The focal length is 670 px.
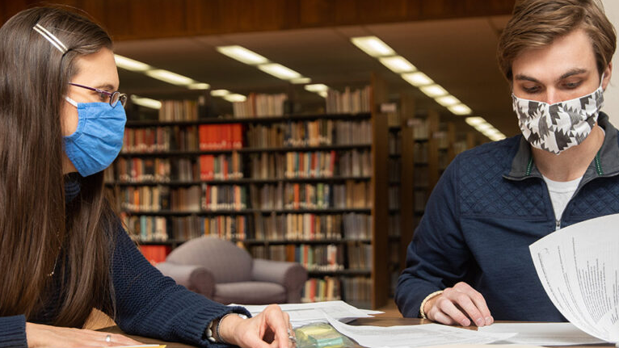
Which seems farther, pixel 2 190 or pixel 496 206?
pixel 496 206

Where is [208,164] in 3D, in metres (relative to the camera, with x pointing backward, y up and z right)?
(-7.14, 0.10, -1.07)

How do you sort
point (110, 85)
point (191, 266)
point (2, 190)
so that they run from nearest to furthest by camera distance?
point (2, 190)
point (110, 85)
point (191, 266)

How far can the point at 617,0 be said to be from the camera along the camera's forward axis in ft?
6.47

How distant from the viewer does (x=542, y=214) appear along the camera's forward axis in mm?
1539

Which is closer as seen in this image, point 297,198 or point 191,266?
point 191,266

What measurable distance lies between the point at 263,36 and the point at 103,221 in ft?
17.1

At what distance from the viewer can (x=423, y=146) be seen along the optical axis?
9.06 meters

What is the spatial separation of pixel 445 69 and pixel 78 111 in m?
7.12

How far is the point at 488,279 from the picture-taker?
1560 mm

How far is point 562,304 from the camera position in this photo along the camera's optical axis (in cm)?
104

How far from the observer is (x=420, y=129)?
913 centimetres

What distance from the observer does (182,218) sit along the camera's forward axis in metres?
7.31

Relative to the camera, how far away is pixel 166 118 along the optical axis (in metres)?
7.41

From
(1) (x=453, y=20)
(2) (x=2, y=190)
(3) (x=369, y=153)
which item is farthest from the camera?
(3) (x=369, y=153)

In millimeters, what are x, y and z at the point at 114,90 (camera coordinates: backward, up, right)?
(-1434, 176, -412)

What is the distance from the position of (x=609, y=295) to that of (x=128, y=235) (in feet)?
3.23

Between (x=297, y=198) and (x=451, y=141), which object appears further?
(x=451, y=141)

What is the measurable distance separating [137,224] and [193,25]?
2357 mm

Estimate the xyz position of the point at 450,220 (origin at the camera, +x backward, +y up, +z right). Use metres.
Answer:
(-1.66, -0.11, 0.35)

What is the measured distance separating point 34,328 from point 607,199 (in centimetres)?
120

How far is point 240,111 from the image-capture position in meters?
7.15

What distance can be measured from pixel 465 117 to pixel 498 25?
6.70m
